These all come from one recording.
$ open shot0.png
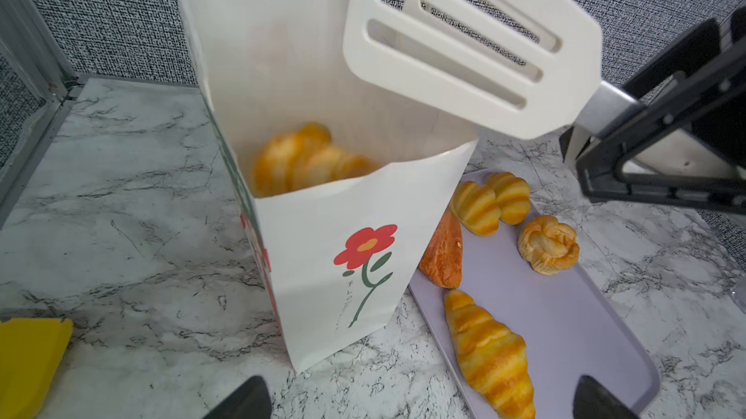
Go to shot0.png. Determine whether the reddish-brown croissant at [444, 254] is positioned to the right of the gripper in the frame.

Yes

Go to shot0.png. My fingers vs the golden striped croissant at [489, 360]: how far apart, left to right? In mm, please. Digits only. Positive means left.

-79

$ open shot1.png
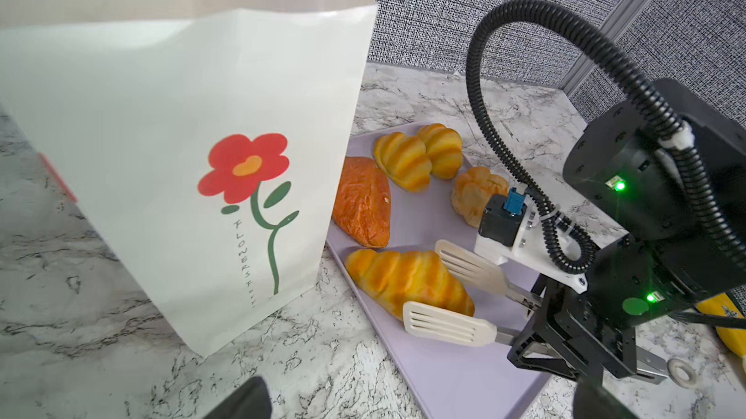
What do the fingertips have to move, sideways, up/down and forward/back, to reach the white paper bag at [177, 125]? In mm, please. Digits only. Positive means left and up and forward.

+76, +68, +40

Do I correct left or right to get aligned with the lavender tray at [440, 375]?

right

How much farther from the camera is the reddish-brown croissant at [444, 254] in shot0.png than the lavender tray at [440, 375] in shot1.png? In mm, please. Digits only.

76

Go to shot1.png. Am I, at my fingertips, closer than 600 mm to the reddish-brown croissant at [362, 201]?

Yes

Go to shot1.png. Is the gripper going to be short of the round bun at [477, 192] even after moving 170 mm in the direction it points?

Yes

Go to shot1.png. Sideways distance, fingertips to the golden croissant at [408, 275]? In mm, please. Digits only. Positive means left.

+6

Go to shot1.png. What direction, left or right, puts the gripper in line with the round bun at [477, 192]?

right

